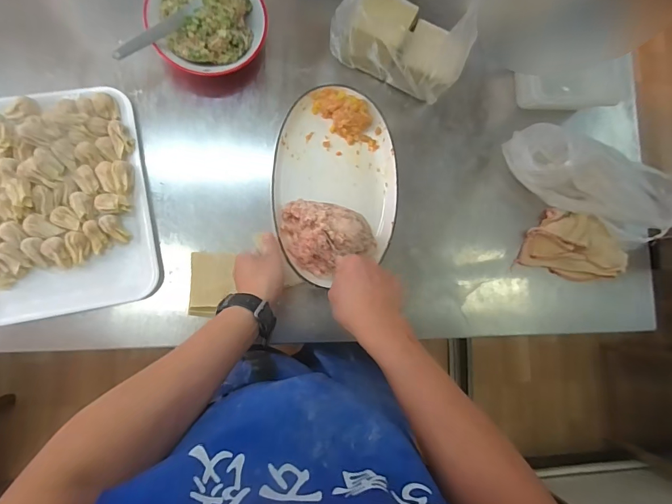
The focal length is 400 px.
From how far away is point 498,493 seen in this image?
32.3 centimetres

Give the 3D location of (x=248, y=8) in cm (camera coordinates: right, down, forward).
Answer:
(-13.1, -36.5, 59.2)

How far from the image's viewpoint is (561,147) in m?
0.675

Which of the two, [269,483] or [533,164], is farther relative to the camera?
[533,164]

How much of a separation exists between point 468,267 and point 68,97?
0.685 m

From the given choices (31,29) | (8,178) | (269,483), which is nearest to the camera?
(269,483)

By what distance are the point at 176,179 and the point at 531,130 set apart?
585 mm

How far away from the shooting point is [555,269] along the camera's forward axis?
72.4 cm

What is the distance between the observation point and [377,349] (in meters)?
0.426

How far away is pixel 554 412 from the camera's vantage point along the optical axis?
1.688m

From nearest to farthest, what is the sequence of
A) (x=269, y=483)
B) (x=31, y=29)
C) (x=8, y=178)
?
(x=269, y=483) < (x=8, y=178) < (x=31, y=29)

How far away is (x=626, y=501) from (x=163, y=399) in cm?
193.0

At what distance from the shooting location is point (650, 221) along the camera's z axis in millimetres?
723

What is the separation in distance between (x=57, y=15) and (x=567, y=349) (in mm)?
1885

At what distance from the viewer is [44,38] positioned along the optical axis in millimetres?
603

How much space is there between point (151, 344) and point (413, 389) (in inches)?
15.77

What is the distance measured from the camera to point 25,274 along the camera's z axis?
1.787ft

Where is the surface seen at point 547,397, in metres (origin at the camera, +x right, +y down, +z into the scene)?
(0.852, 0.590, 1.684)

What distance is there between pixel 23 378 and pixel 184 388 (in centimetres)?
129.8

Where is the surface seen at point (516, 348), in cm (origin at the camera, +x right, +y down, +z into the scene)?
(72.8, 39.1, 168.2)

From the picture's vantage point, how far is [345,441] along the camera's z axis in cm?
33.3

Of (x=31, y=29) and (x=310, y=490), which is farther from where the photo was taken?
(x=31, y=29)
